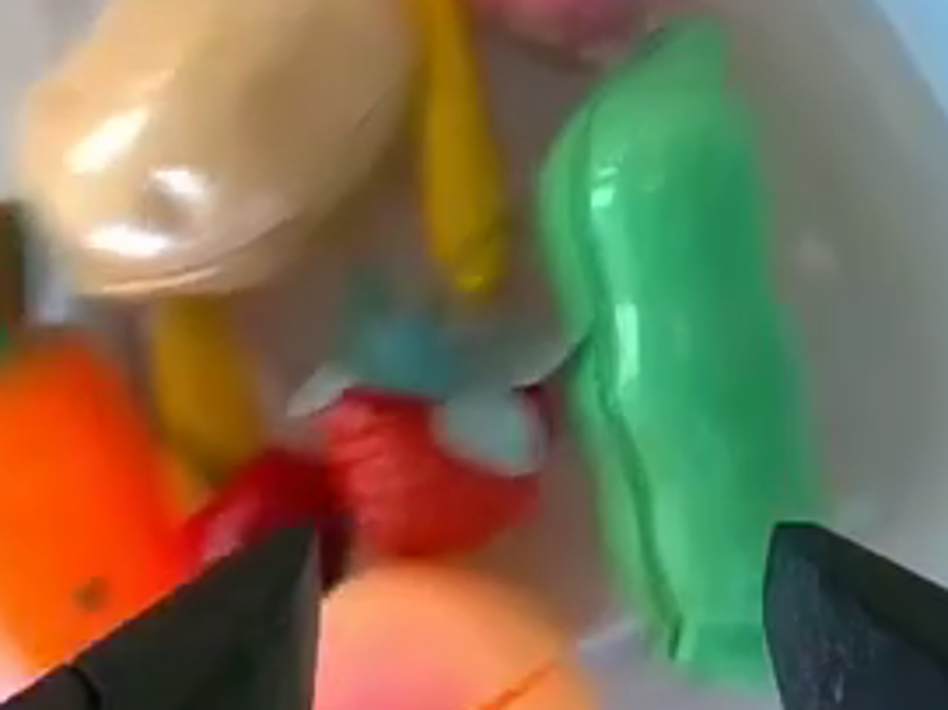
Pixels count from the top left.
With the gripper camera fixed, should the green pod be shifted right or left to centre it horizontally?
left

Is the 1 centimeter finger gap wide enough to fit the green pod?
no

